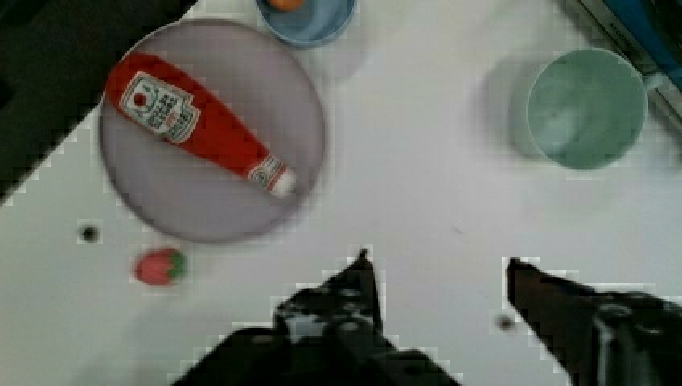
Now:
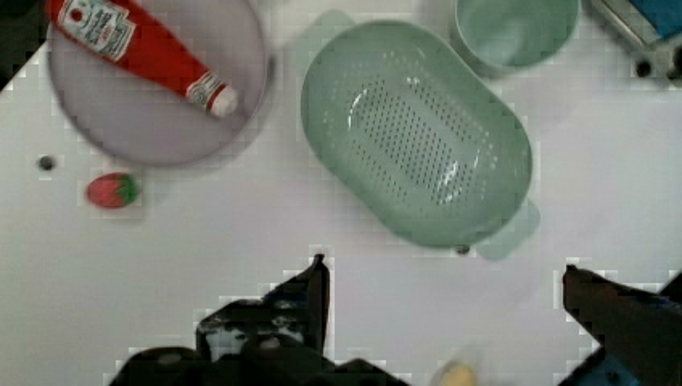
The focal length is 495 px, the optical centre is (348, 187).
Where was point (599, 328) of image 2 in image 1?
on the gripper
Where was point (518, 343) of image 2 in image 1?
[442, 255]
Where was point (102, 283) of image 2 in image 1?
[29, 182]
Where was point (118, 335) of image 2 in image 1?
[42, 234]
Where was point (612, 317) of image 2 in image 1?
on the gripper
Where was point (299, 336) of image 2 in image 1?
on the gripper
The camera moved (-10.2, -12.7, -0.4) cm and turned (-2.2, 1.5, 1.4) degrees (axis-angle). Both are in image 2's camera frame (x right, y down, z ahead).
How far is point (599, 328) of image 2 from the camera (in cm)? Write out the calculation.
Match in image 1: it moves with the camera, so can't triangulate
Estimated depth ≈ 14.8 cm
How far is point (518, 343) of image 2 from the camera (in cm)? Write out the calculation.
Match in image 1: (442, 255)
Lens distortion: small
Corrected for the turn = (442, 255) rotated by (2.2, -1.5, -1.4) degrees = (430, 233)
Shift in y = 233 - 343 = -110 px
Pixels from centre = 233 - 187 = 46 px
Depth = (focal length · move down - pixels from centre · move ahead) / shift = (495 · (-12.7) - 46 · (-0.4)) / (-110) = (-6286.5 - (-18.4)) / (-110) = -6268.1 / (-110) = 57.0 cm
